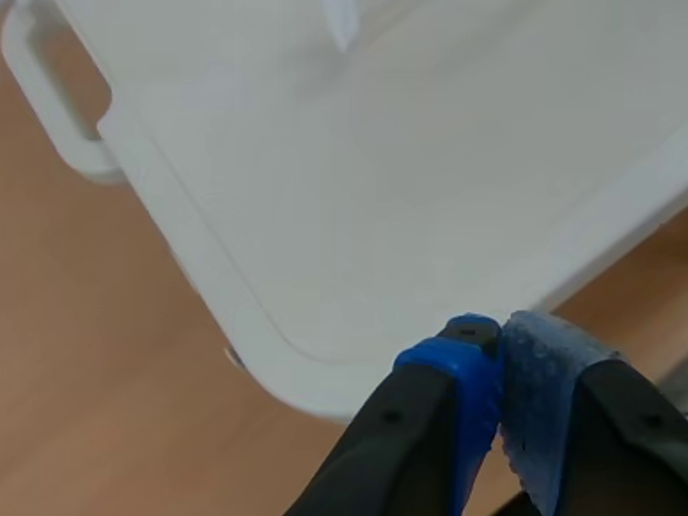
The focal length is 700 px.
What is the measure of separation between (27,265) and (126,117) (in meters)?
0.35

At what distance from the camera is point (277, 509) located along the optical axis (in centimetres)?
51.7

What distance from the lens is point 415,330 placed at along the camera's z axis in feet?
0.96

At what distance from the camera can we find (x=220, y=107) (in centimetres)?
36.3

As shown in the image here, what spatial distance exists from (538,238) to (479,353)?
18.7cm

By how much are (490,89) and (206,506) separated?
0.39 meters

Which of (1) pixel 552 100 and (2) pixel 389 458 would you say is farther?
(1) pixel 552 100

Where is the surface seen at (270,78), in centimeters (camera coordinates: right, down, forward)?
(-3.5, -8.8, 36.1)

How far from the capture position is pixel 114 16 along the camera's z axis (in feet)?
1.33

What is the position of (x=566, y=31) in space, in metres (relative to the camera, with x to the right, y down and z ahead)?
(0.101, -0.103, 0.316)

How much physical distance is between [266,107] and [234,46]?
44 mm

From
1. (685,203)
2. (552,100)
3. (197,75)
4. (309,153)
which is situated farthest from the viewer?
(197,75)

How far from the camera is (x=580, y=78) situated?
30.5 centimetres

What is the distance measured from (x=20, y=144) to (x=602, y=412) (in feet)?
2.41

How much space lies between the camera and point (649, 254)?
47.8 cm

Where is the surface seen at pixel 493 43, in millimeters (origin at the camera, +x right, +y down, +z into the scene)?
(70, -100, 327)

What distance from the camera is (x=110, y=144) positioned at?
373 mm

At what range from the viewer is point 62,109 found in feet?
1.33

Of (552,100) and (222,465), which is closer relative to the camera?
(552,100)

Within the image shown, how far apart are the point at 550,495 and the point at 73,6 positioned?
1.315 feet

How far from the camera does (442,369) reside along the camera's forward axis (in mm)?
105

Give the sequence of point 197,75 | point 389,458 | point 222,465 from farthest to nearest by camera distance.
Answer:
point 222,465 → point 197,75 → point 389,458

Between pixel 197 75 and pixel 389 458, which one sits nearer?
pixel 389 458
